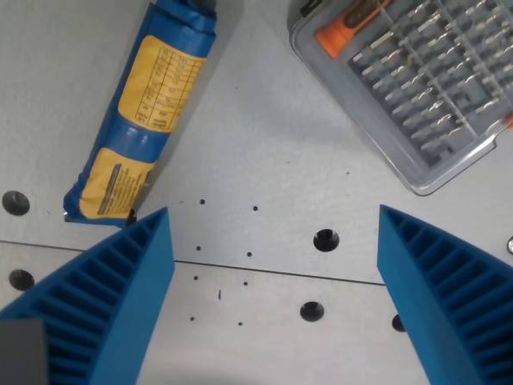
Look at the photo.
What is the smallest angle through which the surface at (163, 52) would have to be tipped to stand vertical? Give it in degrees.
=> 75 degrees
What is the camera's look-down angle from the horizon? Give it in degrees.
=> 66 degrees
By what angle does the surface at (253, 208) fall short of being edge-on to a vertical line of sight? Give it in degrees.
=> 90 degrees
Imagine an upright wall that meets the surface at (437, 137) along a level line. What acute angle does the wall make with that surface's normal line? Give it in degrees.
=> 6 degrees
